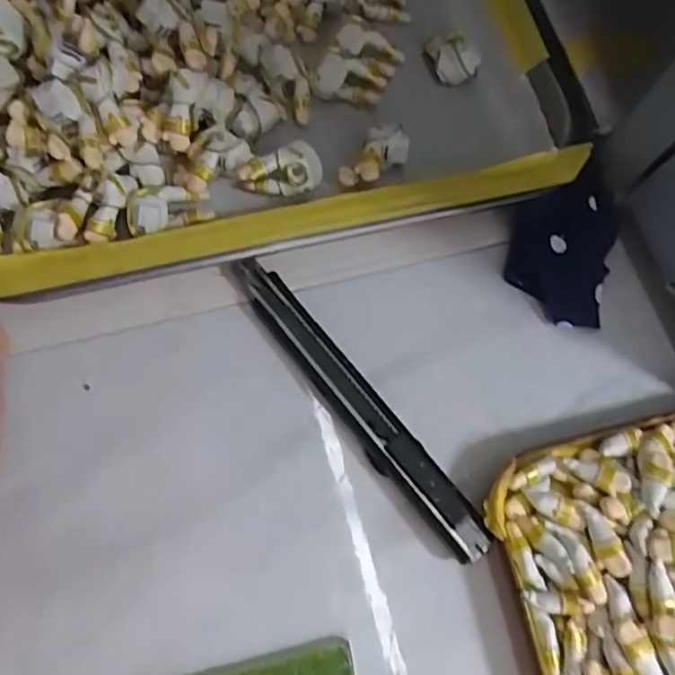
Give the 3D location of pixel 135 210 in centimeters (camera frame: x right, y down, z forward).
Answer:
(-7.3, -4.6, 21.5)

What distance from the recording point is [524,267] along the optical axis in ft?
0.785

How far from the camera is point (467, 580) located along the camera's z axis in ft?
0.651

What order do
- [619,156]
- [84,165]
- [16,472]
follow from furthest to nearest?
[619,156] → [84,165] → [16,472]

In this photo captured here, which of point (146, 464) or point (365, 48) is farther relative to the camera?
point (365, 48)

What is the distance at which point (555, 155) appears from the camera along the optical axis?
23.7 cm

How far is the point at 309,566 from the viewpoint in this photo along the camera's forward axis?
0.643ft

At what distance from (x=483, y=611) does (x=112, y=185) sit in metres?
0.195

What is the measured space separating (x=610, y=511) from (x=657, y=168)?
0.129 metres

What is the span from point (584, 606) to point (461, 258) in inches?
5.23

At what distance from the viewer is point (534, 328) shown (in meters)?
0.235

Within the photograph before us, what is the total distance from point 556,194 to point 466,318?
0.061m

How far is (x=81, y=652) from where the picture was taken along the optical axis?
0.182 metres

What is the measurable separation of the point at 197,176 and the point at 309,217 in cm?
4.6

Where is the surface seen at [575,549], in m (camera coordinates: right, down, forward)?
(0.077, 0.068, 0.191)

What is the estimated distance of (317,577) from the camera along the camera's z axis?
195 mm

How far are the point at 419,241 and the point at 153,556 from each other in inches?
5.82

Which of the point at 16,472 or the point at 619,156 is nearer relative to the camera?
the point at 16,472

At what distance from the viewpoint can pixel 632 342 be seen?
23.6 centimetres

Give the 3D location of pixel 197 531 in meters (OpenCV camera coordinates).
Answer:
(-0.046, 0.064, 0.196)

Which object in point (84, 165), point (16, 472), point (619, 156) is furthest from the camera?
point (619, 156)

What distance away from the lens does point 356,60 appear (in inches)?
9.95

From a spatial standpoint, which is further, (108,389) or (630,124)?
(630,124)
